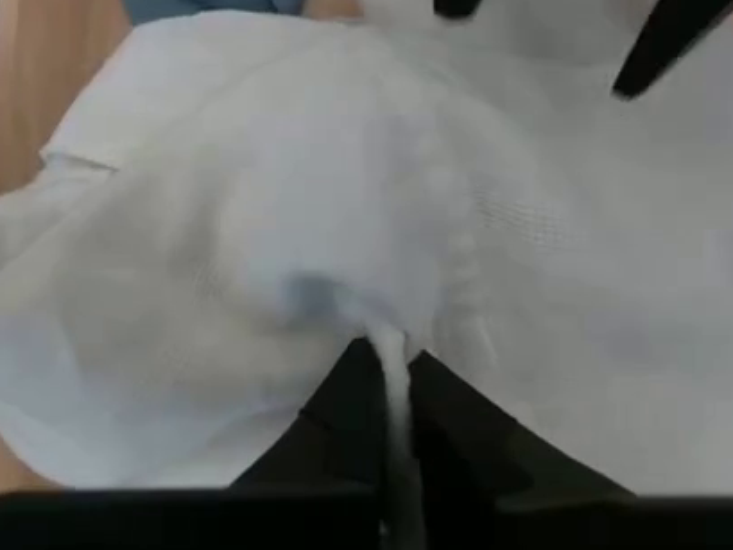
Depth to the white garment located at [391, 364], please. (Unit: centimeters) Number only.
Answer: 9
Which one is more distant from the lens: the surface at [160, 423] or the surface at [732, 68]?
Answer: surface at [732, 68]
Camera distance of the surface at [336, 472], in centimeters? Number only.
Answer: 6
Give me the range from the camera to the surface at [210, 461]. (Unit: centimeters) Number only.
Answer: 11
